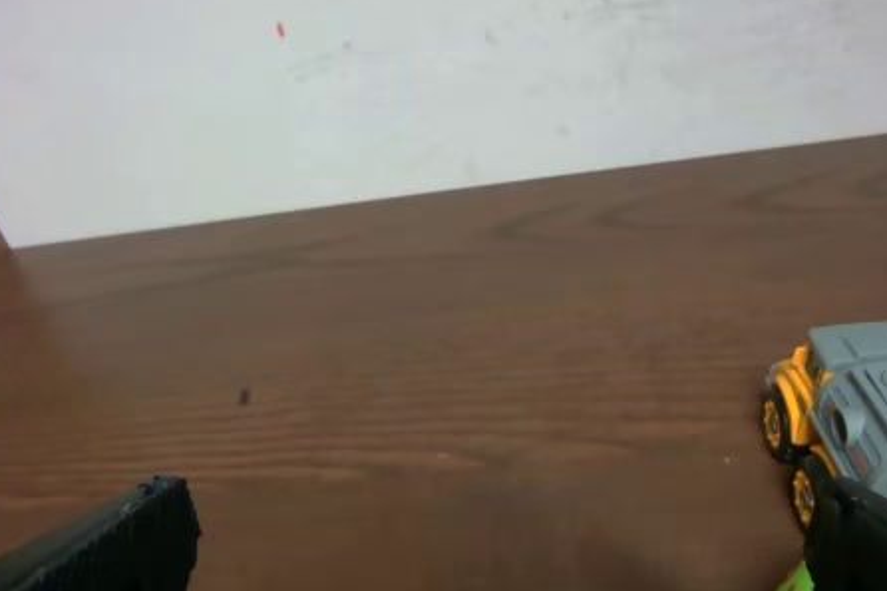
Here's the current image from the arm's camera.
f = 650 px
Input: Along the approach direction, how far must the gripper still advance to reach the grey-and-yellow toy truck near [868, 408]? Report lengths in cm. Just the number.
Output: 11.7
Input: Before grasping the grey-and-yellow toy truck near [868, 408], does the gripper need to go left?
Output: no
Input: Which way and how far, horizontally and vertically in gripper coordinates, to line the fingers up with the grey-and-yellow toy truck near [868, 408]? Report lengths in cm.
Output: right: 13.6 and down: 6.9
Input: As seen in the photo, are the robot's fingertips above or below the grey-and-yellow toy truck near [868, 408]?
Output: below
